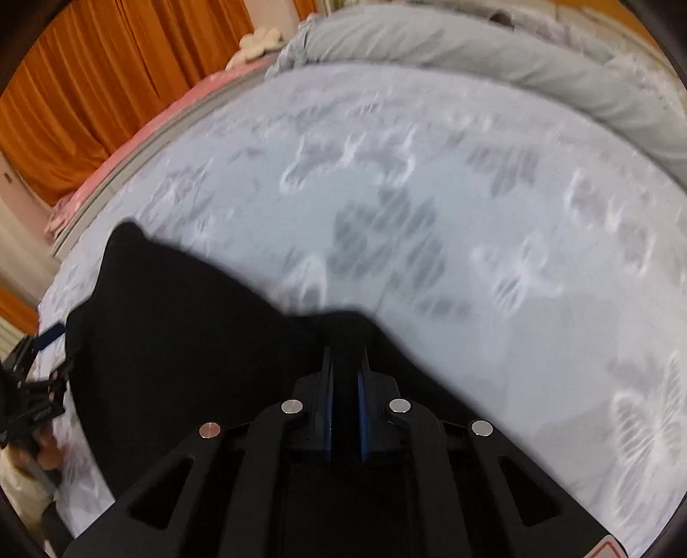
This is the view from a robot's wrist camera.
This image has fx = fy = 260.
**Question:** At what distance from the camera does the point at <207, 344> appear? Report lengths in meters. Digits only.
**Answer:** 0.150

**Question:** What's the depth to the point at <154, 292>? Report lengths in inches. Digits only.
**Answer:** 7.0

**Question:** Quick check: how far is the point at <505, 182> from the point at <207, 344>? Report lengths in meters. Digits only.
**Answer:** 0.274

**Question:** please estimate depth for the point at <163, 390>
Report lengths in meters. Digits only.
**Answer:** 0.133

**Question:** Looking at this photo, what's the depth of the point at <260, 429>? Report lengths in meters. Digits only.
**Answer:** 0.066

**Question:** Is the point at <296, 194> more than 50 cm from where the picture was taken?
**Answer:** No.

